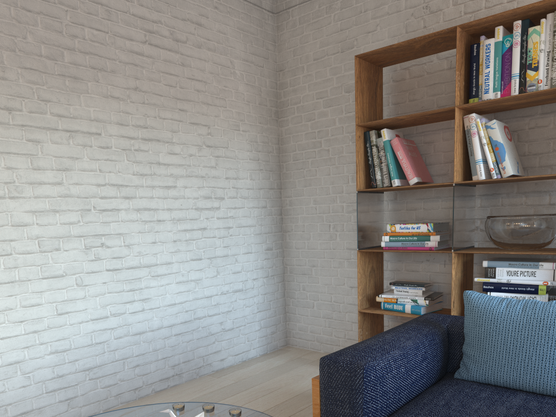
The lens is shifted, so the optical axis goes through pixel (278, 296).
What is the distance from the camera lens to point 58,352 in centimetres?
276

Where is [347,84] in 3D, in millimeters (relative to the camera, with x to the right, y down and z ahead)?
(526, -1601, 3569)

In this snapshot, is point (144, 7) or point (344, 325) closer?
point (144, 7)

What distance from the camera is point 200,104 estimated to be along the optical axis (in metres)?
3.39

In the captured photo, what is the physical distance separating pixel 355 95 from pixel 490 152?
3.11ft

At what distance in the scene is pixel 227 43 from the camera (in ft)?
11.6

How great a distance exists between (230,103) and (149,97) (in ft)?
2.40

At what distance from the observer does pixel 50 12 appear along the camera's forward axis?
2.58 m

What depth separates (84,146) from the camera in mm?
2779

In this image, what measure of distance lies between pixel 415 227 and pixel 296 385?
4.39 ft

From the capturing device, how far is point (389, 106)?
338cm

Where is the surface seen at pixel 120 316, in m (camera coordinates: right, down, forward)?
(-1.01, 0.13, 3.04)

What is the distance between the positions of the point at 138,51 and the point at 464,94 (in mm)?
2018

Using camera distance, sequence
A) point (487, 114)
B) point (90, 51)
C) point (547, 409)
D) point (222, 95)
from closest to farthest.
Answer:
point (547, 409)
point (90, 51)
point (487, 114)
point (222, 95)

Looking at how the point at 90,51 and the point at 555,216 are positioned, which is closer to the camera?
the point at 555,216

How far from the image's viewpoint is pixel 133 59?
9.75 feet

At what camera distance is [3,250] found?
2494 millimetres

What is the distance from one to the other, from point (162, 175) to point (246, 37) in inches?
54.9

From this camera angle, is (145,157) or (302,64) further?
(302,64)

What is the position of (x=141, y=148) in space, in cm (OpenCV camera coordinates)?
(-88, -96, 306)

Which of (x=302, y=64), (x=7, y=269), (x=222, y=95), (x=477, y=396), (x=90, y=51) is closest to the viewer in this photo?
(x=477, y=396)

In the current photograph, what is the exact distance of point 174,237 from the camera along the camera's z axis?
3310 millimetres

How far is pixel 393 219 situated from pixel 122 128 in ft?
6.43
